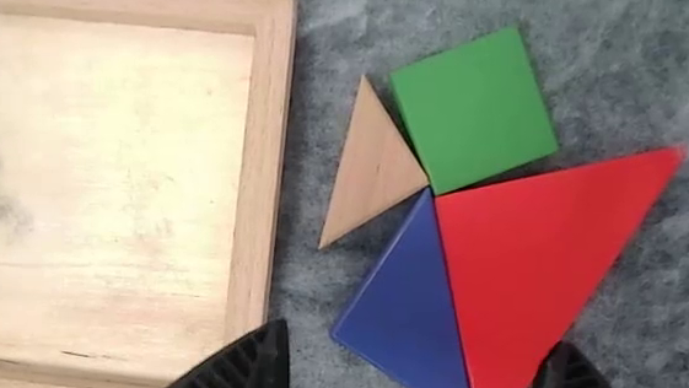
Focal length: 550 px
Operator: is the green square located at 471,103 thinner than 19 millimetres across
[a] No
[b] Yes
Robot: [a]
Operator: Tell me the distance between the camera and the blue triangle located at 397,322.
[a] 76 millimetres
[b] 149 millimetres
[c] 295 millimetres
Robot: [b]
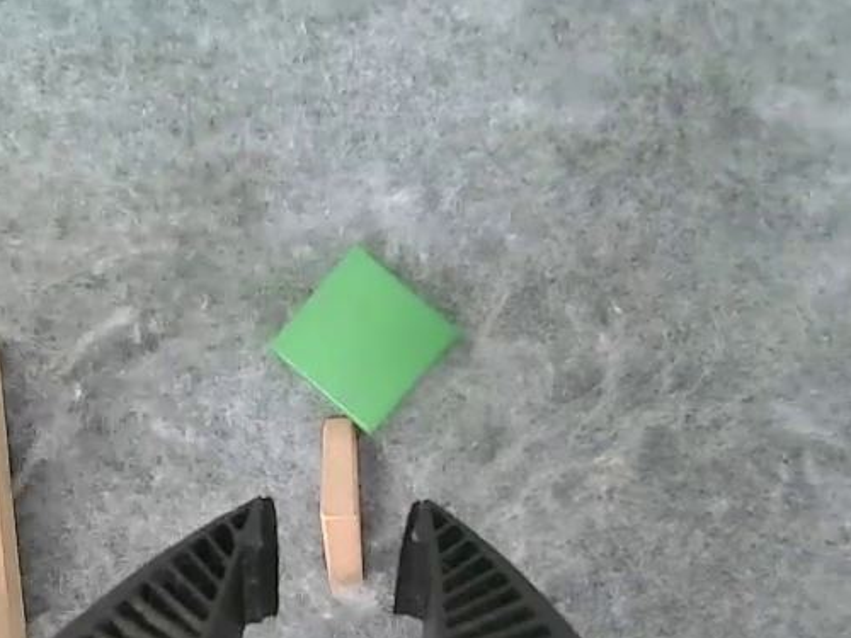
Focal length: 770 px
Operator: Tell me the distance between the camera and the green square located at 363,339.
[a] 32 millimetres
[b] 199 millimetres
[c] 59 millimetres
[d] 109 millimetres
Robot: [b]
